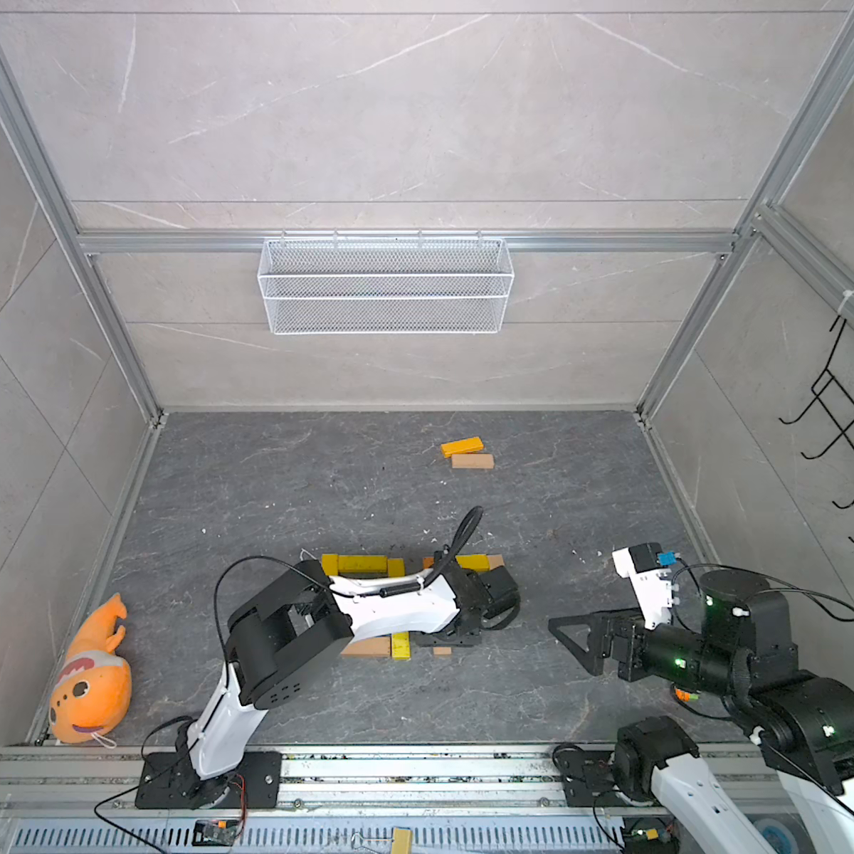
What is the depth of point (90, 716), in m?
0.736
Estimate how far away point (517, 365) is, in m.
1.176
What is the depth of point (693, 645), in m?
0.532
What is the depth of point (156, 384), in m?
1.199
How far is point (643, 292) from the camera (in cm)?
104.2
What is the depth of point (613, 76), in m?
0.756
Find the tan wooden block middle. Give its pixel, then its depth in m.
(462, 461), 1.122 m
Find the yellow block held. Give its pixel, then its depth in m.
(347, 564), 0.962 m
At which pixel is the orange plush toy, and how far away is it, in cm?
(92, 692), 74.0 cm
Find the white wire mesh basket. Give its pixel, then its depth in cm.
(456, 293), 89.8 cm
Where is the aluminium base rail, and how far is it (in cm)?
(333, 799), 74.4 cm
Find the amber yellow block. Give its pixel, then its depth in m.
(474, 444), 1.162 m
